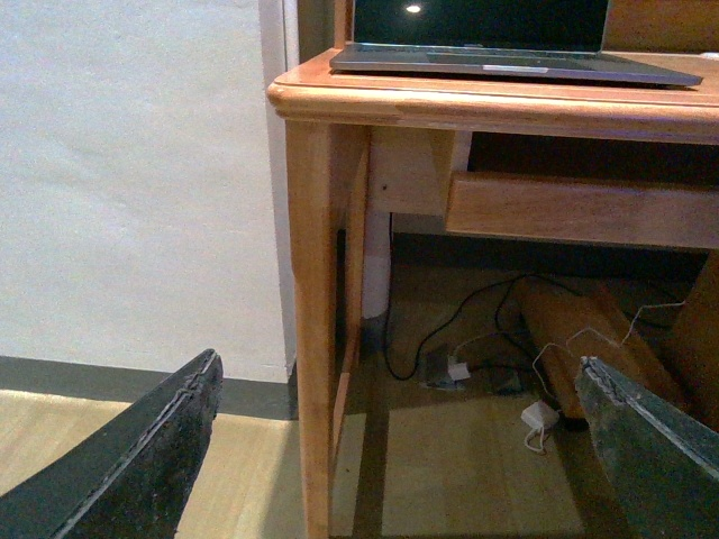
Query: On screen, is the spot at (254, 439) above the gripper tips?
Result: no
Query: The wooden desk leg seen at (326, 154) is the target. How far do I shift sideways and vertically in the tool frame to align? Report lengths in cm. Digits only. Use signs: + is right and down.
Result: [-3.4, 2.5]
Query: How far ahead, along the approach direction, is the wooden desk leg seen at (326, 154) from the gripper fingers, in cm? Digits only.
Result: 28.0
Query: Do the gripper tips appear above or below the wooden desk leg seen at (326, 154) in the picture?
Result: below
